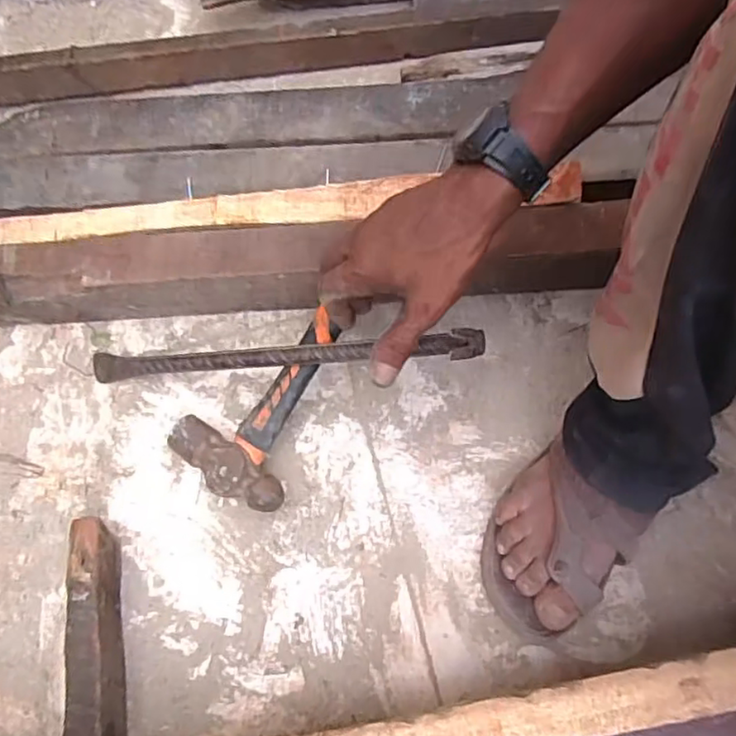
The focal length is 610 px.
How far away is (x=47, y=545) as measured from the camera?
1.742 ft

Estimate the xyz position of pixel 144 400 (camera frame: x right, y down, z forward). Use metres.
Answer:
(-0.218, 0.035, 0.591)

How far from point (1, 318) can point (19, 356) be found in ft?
0.128

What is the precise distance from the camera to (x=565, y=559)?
0.481 meters

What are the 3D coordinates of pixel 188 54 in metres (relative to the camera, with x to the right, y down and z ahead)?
(-0.197, -0.335, 0.703)

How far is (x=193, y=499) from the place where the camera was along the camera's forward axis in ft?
1.801

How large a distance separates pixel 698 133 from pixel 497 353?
362 millimetres

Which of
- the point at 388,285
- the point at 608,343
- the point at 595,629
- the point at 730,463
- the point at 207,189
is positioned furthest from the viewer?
the point at 207,189

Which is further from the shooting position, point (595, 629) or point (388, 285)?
point (595, 629)

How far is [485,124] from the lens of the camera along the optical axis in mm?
380

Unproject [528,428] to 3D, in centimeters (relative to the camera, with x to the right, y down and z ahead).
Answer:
(14.9, 6.0, 57.3)

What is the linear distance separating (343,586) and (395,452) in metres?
0.130

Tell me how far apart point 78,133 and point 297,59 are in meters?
0.251

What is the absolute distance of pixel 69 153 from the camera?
64.0cm

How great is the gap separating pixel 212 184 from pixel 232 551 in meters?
0.364

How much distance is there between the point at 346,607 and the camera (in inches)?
20.13

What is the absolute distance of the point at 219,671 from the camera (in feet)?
1.608

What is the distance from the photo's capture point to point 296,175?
25.56 inches

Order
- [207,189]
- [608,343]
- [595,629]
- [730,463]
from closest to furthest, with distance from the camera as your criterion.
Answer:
[608,343] → [595,629] → [730,463] → [207,189]

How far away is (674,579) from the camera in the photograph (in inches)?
20.19

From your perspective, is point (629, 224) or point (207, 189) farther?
point (207, 189)

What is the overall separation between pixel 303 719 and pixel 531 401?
345mm

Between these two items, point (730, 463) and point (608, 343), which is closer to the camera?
point (608, 343)
